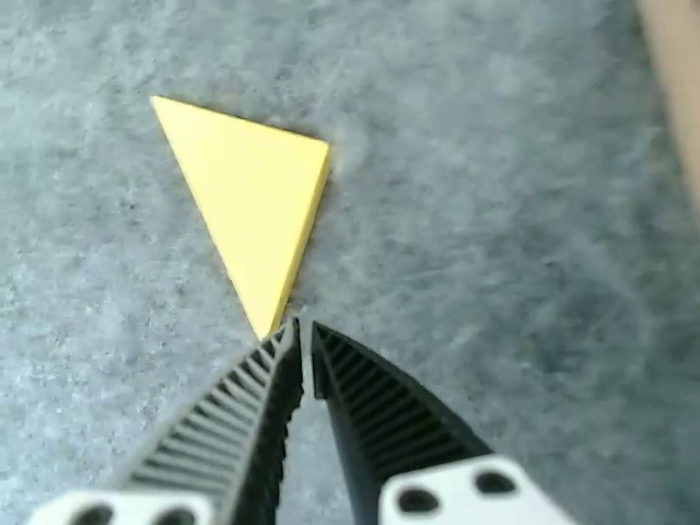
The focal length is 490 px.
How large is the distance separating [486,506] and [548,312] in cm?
8.4

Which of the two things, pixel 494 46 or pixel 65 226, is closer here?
pixel 494 46

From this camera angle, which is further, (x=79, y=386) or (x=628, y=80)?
(x=79, y=386)

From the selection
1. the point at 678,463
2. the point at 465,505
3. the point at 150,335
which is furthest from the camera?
the point at 150,335

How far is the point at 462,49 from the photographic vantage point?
0.501 feet

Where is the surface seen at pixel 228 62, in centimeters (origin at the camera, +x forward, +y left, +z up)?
(17.5, 4.3, 7.1)

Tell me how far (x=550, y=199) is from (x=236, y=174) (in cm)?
9.9

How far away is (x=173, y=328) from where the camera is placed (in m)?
0.17

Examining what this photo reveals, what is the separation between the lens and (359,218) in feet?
0.52

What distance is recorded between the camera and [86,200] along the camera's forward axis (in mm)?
188

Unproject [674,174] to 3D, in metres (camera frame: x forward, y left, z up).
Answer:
(0.135, -0.089, 0.025)

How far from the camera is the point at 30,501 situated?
18.8 centimetres

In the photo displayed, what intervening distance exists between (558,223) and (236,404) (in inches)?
4.02

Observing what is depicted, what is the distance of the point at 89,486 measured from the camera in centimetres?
18.1

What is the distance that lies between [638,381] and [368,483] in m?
0.09

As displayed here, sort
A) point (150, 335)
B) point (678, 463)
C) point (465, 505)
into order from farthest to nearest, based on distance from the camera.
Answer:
point (150, 335)
point (678, 463)
point (465, 505)

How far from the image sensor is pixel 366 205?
0.16m

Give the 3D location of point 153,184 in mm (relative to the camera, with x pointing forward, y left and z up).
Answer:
(180, 71, 29)

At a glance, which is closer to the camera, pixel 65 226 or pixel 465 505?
pixel 465 505

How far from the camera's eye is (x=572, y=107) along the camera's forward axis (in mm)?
143

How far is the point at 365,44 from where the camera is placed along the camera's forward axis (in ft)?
0.53

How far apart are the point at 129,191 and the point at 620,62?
167mm

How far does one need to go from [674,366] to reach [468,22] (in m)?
0.12
